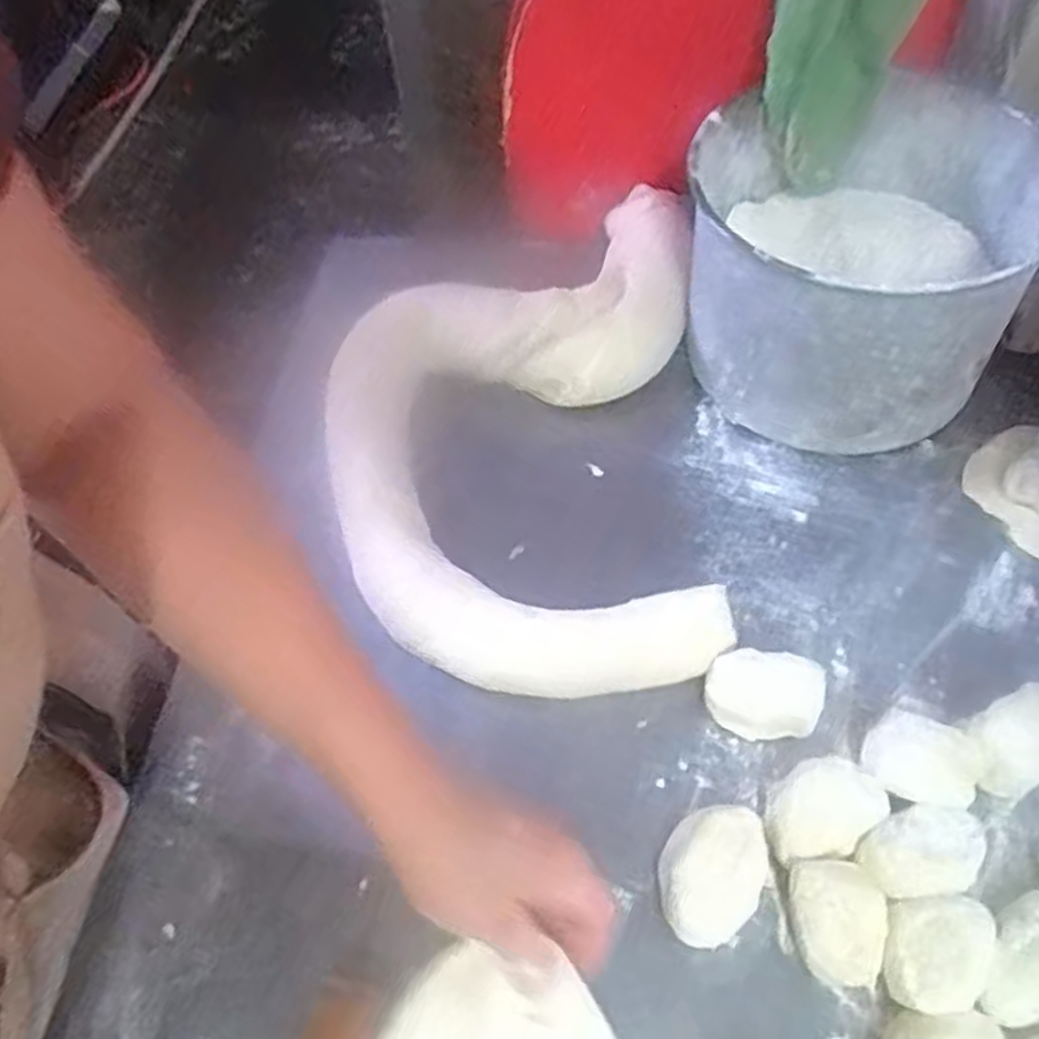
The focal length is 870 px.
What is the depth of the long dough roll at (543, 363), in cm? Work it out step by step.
Edge pixels: (639, 188), (639, 692)
Physical size ≈ 32.3 cm
Apparent size = 692 - 188 = 504 px
Distance from the camera = focal length × physical size / apparent size = 870 × 32.3 / 504 = 55.8 cm
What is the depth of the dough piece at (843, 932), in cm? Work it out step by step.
Edge pixels: (836, 859), (836, 989)
Physical size ≈ 5.9 cm
Apparent size = 989 - 859 = 130 px
Distance from the camera = focal length × physical size / apparent size = 870 × 5.9 / 130 = 39.5 cm
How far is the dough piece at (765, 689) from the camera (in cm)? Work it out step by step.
Edge pixels: (703, 693), (826, 693)
Physical size ≈ 6.6 cm
Apparent size = 826 - 703 = 123 px
Distance from the camera = focal length × physical size / apparent size = 870 × 6.6 / 123 = 46.7 cm
